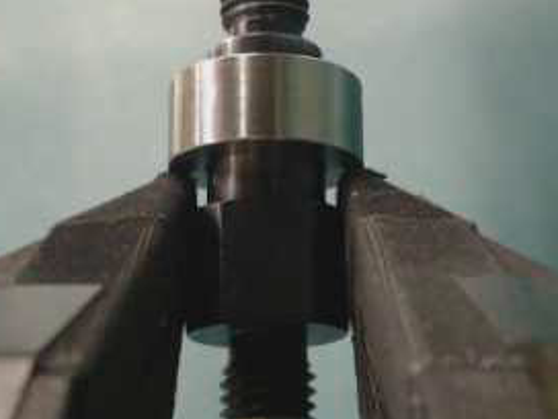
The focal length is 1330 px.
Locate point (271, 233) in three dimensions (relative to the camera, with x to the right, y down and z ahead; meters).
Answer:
(-0.001, 0.003, 0.155)

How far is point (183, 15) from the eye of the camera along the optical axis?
0.324m

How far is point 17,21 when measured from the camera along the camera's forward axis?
1.095ft

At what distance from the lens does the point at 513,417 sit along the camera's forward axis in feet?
0.250

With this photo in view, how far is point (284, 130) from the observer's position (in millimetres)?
157

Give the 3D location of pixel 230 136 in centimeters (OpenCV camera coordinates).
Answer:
(-0.6, -0.9, 15.7)

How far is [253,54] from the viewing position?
0.159 meters

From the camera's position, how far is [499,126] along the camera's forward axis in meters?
0.287

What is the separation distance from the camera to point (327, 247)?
157 millimetres

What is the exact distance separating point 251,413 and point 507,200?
135mm

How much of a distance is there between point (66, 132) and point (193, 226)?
159 mm

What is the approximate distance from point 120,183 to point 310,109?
5.73 inches

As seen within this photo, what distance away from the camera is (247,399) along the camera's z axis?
154 mm

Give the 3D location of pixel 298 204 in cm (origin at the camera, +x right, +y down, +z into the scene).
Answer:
(0.2, -0.1, 15.6)

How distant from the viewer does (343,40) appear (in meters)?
0.309
